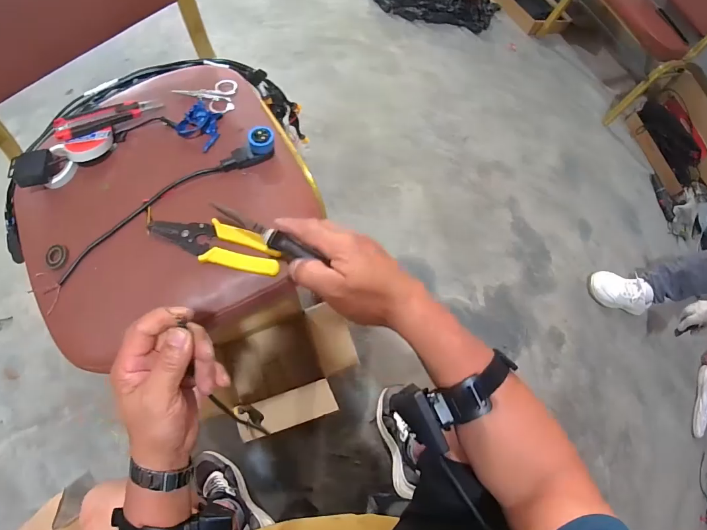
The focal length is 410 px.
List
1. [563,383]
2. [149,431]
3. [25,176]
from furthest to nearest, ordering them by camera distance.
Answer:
[563,383] → [25,176] → [149,431]

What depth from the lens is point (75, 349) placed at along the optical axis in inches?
15.85

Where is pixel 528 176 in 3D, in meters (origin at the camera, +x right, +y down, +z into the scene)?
(0.525, -0.269, 1.106)

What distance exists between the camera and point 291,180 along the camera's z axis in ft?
1.625

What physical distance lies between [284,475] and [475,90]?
1.197 meters

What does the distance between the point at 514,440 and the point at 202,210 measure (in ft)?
1.346

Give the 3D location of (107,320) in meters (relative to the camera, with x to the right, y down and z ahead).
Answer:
(-0.287, 0.060, 0.410)

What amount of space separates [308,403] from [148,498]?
1.535 ft

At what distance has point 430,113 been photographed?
42.97 inches

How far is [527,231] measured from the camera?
41.23 inches

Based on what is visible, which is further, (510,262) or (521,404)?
(510,262)

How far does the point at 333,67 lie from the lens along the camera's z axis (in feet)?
3.581

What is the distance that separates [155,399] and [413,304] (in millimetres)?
219

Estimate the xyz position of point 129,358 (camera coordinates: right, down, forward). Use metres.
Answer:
(-0.172, 0.070, 0.274)

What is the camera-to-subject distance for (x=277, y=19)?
3.734 feet

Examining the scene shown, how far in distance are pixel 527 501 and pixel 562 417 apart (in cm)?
76.1

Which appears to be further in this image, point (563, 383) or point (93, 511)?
point (563, 383)

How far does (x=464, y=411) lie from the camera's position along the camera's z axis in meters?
0.328

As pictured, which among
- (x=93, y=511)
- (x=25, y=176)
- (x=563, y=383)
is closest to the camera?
(x=93, y=511)

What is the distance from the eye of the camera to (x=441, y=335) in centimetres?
33.2

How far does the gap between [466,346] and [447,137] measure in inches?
34.12

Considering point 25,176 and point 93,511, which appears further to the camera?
point 25,176

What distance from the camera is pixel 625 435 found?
0.938 meters
